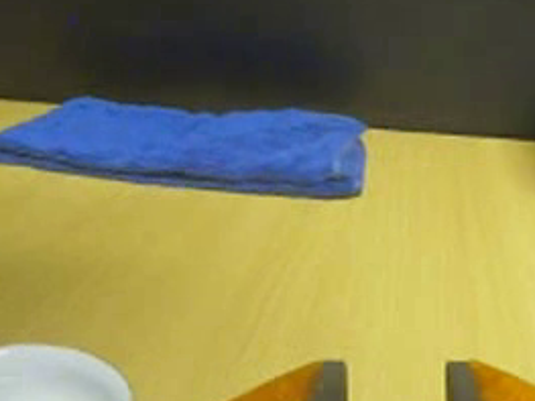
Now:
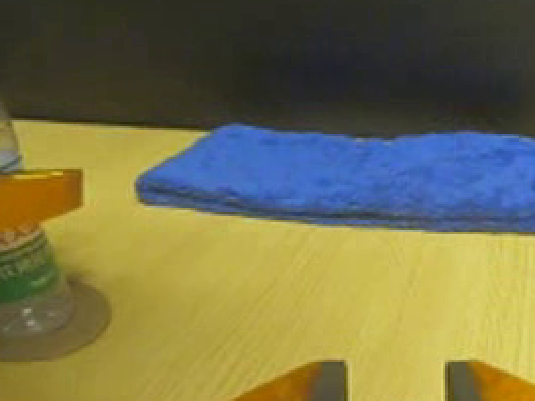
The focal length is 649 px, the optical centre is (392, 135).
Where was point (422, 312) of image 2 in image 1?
[199, 256]
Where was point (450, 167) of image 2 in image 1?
[263, 139]
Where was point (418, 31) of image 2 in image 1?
[245, 15]
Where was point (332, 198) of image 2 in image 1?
[150, 161]
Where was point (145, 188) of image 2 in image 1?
out of view
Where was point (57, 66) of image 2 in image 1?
out of view
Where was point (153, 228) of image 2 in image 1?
out of view
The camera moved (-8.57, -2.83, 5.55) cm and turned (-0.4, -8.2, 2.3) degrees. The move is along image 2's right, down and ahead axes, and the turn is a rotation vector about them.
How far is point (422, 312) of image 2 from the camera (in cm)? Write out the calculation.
Match in image 1: (199, 256)
Lens distortion: too large to triangulate
Depth ≈ 38.9 cm
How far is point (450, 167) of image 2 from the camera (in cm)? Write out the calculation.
Match in image 1: (263, 139)
Lens distortion: too large to triangulate
Depth ≈ 56.6 cm
